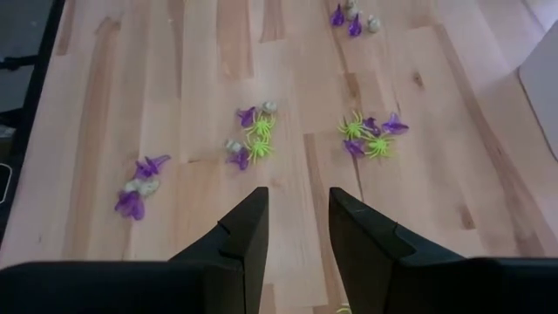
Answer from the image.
- Tell me how far into the scene pixel (388, 255) sits, measured from the camera. Give it in mm. A rough figure will do. Format: JSON
- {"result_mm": 62}
- Checking: how far is pixel (328, 30) from my camera right now in mm? A rough figure will do. Format: JSON
- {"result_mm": 332}
- Where along the depth axis is pixel (120, 153), counting from the camera in mm? A rough figure will do. Format: JSON
- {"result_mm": 305}
- Need depth of pixel (82, 150) from the camera. Give it in mm. A rough figure will do. Format: JSON
- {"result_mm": 313}
